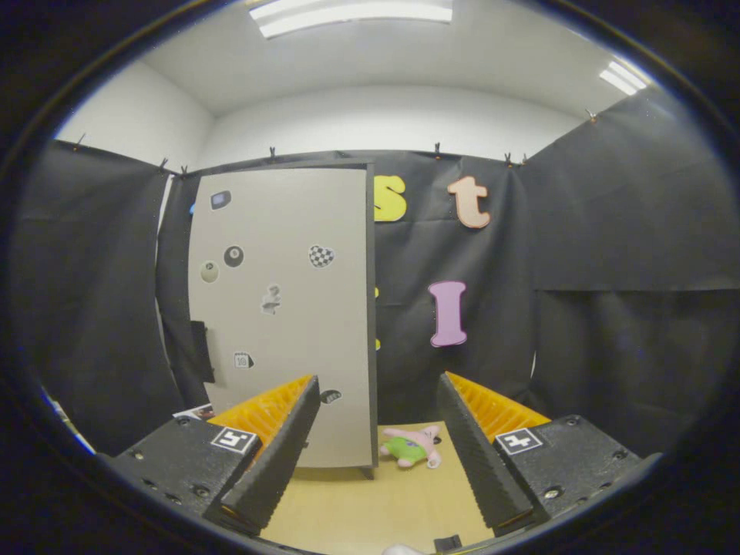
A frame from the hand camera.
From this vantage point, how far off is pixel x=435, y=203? 38.3 in.
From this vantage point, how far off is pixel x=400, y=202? 38.2 in.
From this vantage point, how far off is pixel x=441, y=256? 37.8 in.
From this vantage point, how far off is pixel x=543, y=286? 33.1 in.
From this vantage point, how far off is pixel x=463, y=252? 37.7 in.
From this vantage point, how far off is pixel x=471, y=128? 39.0 in.
